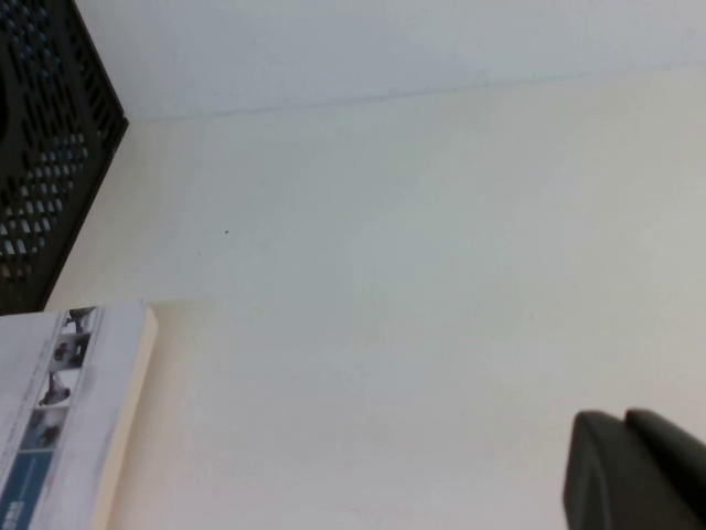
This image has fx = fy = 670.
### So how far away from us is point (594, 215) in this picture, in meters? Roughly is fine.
It's roughly 0.48 m from the lens.

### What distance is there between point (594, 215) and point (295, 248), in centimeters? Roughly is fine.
Best guess: 21 cm.

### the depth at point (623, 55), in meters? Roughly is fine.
0.58 m.

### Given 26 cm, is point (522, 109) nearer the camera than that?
no

